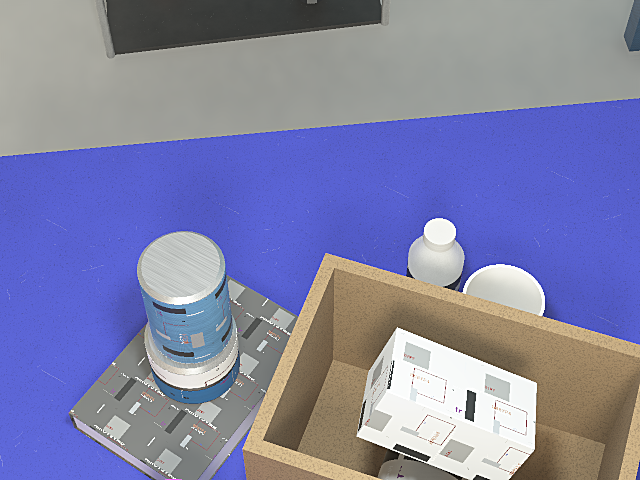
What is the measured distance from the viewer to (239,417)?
1.090 meters

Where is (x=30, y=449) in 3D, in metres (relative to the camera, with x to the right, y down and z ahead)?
(-0.277, 0.200, 1.108)

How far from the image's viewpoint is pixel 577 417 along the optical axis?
108.4 centimetres

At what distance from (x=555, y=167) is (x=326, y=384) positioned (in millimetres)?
376

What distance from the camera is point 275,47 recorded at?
250.7 cm

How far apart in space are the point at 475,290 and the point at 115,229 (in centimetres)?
40.3

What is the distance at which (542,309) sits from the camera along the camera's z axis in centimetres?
106.5

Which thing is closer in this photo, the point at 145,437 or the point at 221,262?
the point at 221,262

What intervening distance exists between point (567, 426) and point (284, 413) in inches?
11.50

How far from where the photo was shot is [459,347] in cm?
105.6

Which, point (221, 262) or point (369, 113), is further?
point (369, 113)

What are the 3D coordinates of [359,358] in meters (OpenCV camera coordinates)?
(0.039, 0.116, 1.138)

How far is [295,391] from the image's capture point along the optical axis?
1008mm

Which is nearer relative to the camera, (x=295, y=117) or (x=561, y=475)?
(x=561, y=475)

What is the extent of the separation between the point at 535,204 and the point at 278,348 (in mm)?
342

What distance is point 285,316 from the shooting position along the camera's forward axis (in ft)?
3.782

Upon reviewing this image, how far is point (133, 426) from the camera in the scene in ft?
3.560
